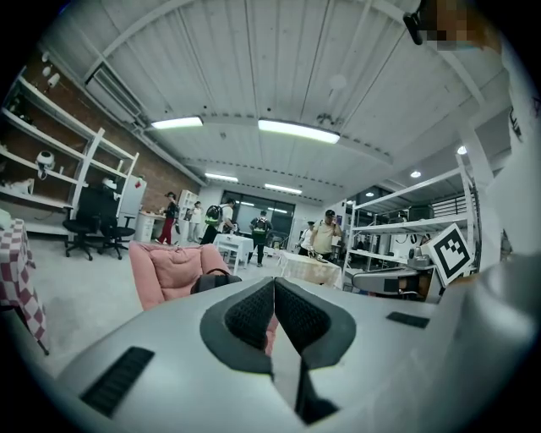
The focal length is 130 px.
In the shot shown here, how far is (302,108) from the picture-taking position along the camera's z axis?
62.05 inches

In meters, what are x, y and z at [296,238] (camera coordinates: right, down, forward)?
(0.954, 0.968, 4.971)

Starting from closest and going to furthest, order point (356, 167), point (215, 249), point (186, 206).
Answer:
point (215, 249), point (356, 167), point (186, 206)

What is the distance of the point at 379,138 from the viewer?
5.295 feet

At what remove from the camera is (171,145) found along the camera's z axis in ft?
10.01

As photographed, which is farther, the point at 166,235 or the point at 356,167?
the point at 166,235

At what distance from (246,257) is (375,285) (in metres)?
3.29

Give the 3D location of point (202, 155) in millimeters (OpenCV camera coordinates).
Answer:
(-2215, -1863, 3561)

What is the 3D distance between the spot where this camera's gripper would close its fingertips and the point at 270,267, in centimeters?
382.5

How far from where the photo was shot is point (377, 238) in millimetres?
5866

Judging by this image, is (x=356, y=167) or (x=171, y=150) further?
(x=171, y=150)

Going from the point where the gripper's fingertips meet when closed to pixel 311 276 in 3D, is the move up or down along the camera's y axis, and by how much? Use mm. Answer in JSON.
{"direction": "down", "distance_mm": 832}

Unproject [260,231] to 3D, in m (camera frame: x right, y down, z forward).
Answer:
(-0.320, 0.490, 3.524)

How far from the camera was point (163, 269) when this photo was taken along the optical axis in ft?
1.67

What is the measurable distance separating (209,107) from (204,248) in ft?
7.86

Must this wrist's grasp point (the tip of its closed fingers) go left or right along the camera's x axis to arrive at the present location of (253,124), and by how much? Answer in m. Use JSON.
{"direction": "left", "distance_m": 0.339}

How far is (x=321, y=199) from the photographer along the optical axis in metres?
5.19

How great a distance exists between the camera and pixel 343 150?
7.242ft

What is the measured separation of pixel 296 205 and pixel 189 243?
4.33m

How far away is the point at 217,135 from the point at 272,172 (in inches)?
76.51

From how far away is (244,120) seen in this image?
6.377 ft

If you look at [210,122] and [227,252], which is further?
[227,252]

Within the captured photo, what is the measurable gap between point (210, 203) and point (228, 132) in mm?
3553

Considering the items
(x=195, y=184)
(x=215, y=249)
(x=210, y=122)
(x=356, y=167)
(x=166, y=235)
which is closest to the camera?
(x=215, y=249)

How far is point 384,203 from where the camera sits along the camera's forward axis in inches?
68.17

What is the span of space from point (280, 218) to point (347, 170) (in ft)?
9.90

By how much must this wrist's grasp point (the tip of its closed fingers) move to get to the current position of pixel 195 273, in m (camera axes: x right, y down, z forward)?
(-0.499, 0.332, 0.596)
